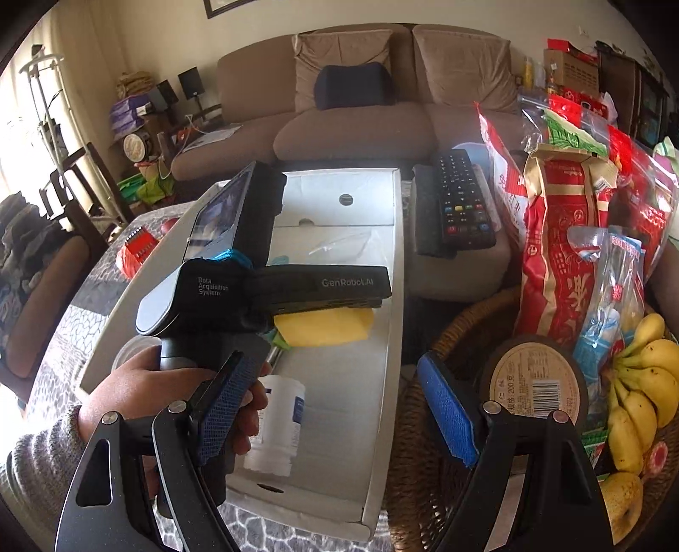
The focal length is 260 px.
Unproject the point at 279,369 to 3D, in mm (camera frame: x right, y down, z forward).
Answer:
(-60, 96, 272)

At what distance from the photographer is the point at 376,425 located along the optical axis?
8.61 inches

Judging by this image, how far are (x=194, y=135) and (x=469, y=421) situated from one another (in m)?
1.597

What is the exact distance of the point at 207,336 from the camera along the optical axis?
11.5 centimetres

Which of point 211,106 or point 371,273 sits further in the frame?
point 211,106

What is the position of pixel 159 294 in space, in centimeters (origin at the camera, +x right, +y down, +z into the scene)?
(-7.3, 0.5, 9.2)

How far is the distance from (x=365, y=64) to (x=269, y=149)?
668 millimetres

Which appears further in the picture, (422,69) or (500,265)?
(422,69)

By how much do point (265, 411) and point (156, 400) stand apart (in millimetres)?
124

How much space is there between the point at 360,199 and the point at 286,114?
112.9 cm

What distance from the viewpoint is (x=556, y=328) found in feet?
0.495

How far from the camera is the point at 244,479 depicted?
15.4 centimetres

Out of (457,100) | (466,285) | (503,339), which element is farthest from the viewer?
(457,100)

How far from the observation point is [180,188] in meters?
1.143

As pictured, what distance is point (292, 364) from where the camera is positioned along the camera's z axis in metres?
0.274

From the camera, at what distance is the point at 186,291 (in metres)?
0.087

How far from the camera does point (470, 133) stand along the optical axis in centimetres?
76.2
